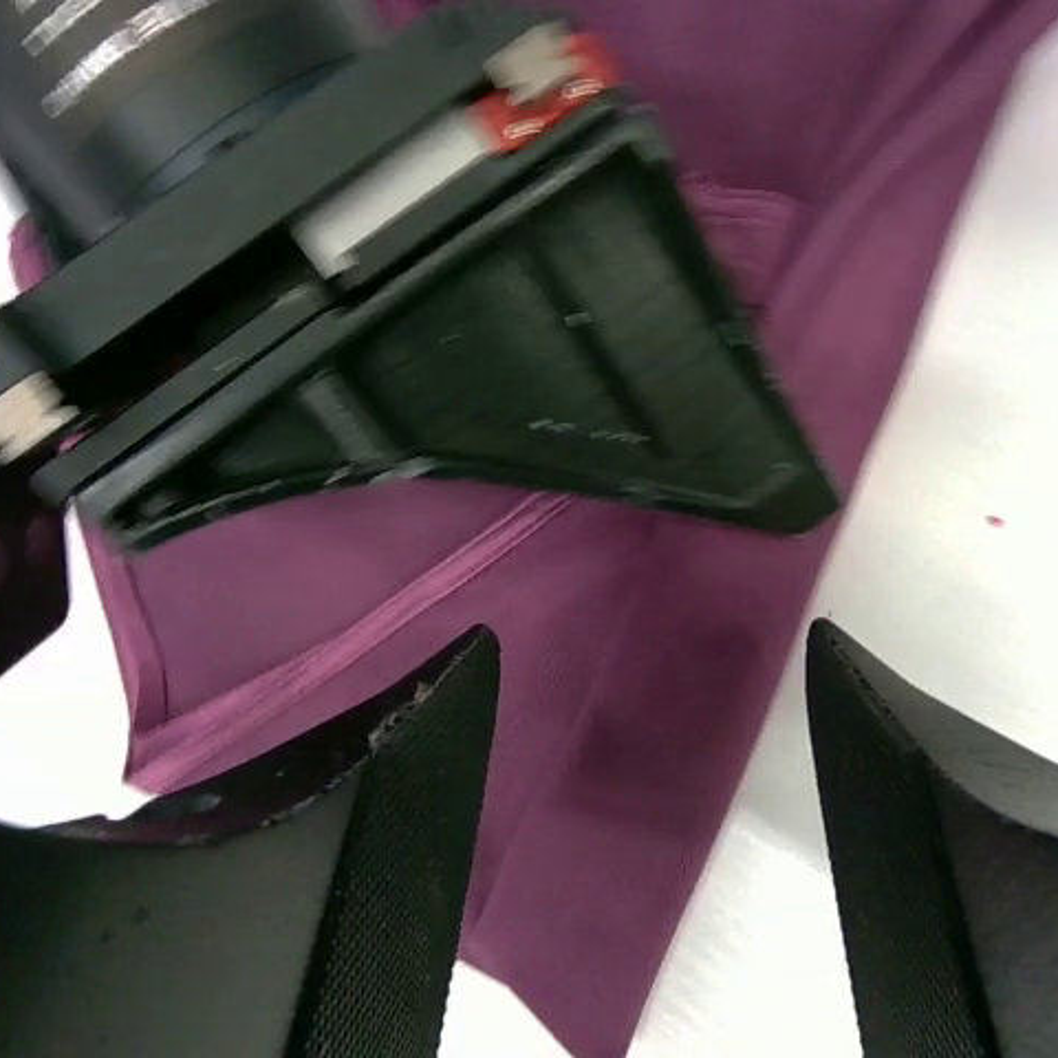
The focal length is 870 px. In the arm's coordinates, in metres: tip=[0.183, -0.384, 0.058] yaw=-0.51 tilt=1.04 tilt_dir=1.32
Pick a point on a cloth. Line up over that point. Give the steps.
Cloth: pixel (825, 122)
Where the gripper would land: (730, 637)
Gap right in the picture ≈ 0.026 m
Gap up in the picture ≈ 0.112 m
Picture right, in the arm's axes = (cos(yaw), sin(yaw)) = (cos(-0.51), sin(-0.51)) = (0.873, -0.488)
Picture up, in the arm's axes = (-sin(yaw), cos(yaw)) = (0.488, 0.873)
Move = gap right × picture right + gap up × picture up = 0.026 × (0.873, -0.488) + 0.112 × (0.488, 0.873) = (0.077, 0.085) m
New position = tip + move = (0.183, -0.384) + (0.077, 0.085) = (0.260, -0.299) m
Distance to move = √(0.077² + 0.085²) = 0.115 m
Lined up to begin with (within 0.02 m)? 0.115 ≥ 0.02, so no
